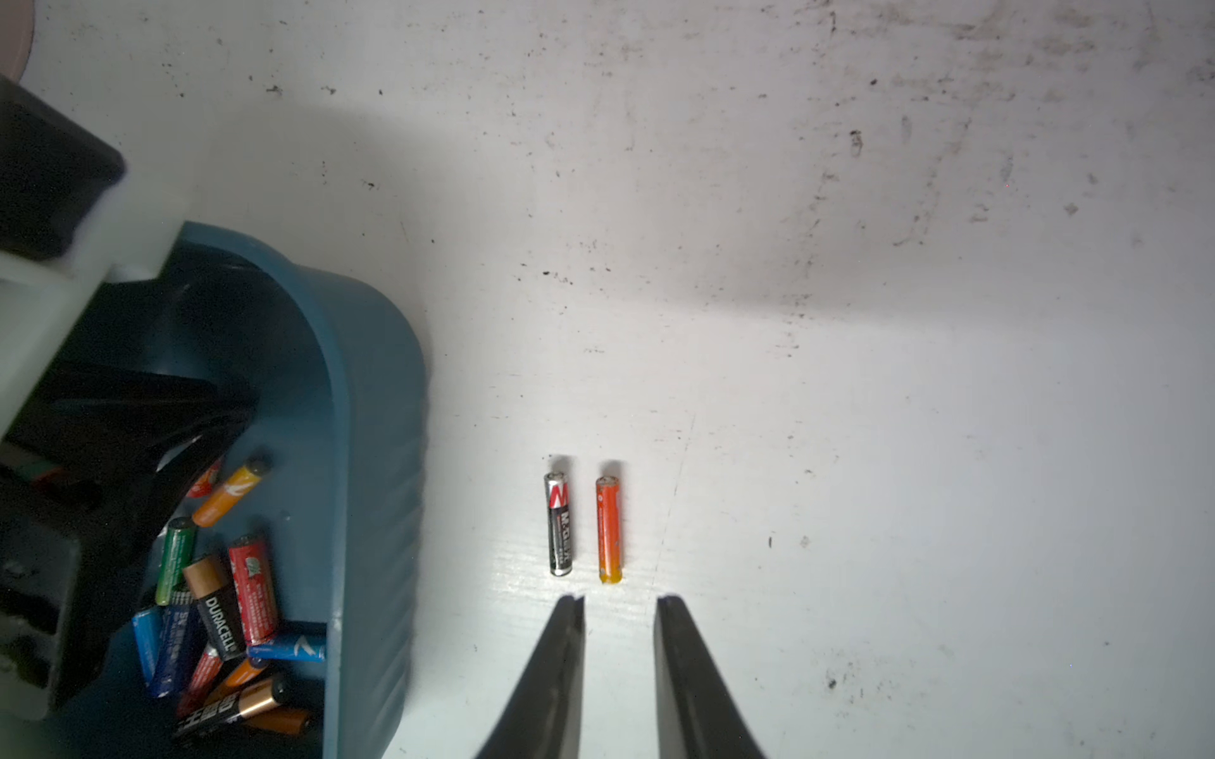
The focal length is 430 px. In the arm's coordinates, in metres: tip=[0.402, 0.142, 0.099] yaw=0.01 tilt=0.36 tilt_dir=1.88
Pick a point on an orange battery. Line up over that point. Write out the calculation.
Orange battery: pixel (605, 486)
Spot straight below the gripper: (633, 476)
Error right in the image: about -0.011 m
Error up in the image: about -0.002 m
Image right, in the arm's axes = (cos(yaw), sin(yaw)) = (cos(0.01), sin(0.01)) = (1.000, 0.010)
Image up, in the arm's axes = (-sin(yaw), cos(yaw)) = (-0.010, 1.000)
Move = error right * image right + error up * image up = -0.011 * (1.000, 0.010) + (-0.002) * (-0.010, 1.000) = (-0.011, -0.002) m
Target = tip + move = (0.402, 0.142) + (-0.011, -0.002) = (0.391, 0.140) m
Length of the move = sqrt((-0.011)^2 + (-0.002)^2) = 0.011 m
Lined up before the move (within 0.02 m)? 0.011 < 0.02, so yes
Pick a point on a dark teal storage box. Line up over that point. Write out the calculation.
Dark teal storage box: pixel (242, 317)
Spot straight below the gripper: (633, 476)
Error right in the image: about -0.182 m
Error up in the image: about 0.064 m
Image right, in the arm's axes = (cos(yaw), sin(yaw)) = (cos(0.01), sin(0.01)) = (1.000, 0.010)
Image up, in the arm's axes = (-sin(yaw), cos(yaw)) = (-0.010, 1.000)
Move = error right * image right + error up * image up = -0.182 * (1.000, 0.010) + 0.064 * (-0.010, 1.000) = (-0.183, 0.062) m
Target = tip + move = (0.402, 0.142) + (-0.183, 0.062) = (0.219, 0.204) m
Length of the move = sqrt((-0.183)^2 + 0.062^2) = 0.193 m
Lined up before the move (within 0.02 m)? 0.193 >= 0.02, so no
